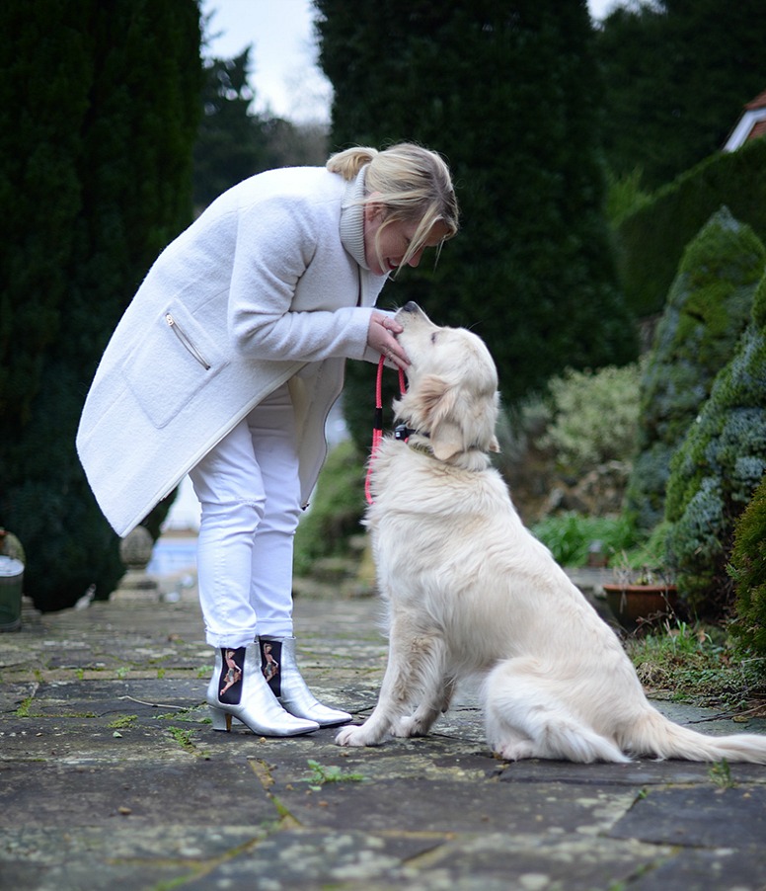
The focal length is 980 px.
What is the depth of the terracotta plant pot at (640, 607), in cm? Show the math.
Edge pixels: (605, 598), (678, 599)
Actual size: about 33.9 cm
Size in the image = sqrt((678 - 605)^2 + (599 - 598)^2) = 73 px
Depth = focal length * actual size / size in the image = 980 * 33.9 / 73 = 455.1 cm
